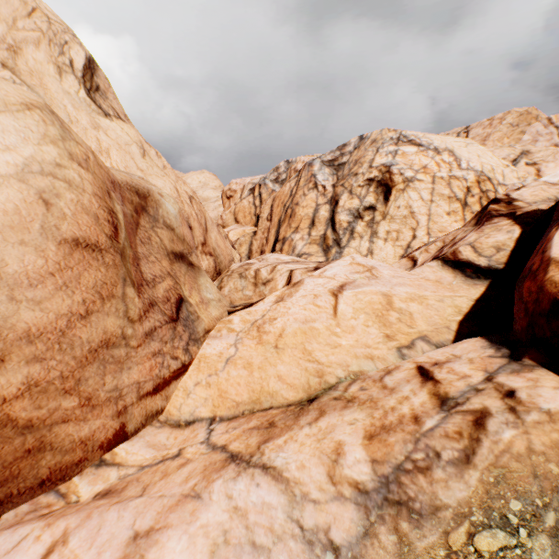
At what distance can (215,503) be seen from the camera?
4.67 meters

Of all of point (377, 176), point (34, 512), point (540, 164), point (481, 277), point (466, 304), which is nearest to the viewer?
point (34, 512)

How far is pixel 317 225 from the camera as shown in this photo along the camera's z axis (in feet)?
71.3

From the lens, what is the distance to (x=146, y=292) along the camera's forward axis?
6.71 meters

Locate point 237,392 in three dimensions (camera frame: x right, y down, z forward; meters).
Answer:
(-1.02, 2.74, 7.22)

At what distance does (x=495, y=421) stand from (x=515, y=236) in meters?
6.37

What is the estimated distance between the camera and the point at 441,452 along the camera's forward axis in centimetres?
384

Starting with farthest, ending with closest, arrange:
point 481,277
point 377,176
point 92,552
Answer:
point 377,176 > point 481,277 > point 92,552

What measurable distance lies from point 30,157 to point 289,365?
6.46m

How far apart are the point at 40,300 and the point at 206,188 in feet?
166

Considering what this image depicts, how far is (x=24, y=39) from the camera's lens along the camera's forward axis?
1043 centimetres

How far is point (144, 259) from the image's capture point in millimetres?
7457

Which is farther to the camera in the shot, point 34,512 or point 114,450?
point 114,450

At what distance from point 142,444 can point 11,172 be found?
5.79 m

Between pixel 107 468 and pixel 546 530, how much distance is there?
7.16 m

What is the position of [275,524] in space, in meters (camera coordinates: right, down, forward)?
(-0.05, 3.45, 4.18)

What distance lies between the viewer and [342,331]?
7.58 metres

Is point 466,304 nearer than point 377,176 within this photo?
Yes

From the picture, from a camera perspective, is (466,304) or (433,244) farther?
(433,244)

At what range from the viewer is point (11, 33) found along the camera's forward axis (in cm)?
1037

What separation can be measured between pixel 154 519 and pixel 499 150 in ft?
136

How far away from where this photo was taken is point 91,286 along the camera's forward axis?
5.44m

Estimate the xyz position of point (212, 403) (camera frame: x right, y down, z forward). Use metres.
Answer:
(-1.63, 3.01, 7.22)
